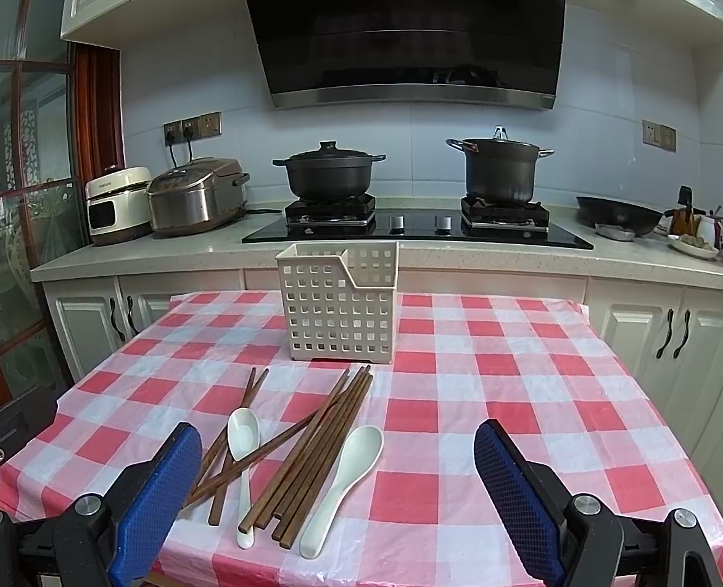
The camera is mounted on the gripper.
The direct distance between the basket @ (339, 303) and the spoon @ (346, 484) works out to 23.5 centimeters.
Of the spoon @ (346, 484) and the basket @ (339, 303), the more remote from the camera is the basket.
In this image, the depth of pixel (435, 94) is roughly 105.0 centimeters.
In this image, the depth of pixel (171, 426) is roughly 37.1 centimeters.
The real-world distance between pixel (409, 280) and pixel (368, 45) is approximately 73.2 centimeters.
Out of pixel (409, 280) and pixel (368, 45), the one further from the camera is pixel (368, 45).
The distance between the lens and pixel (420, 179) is 123.8 centimeters.
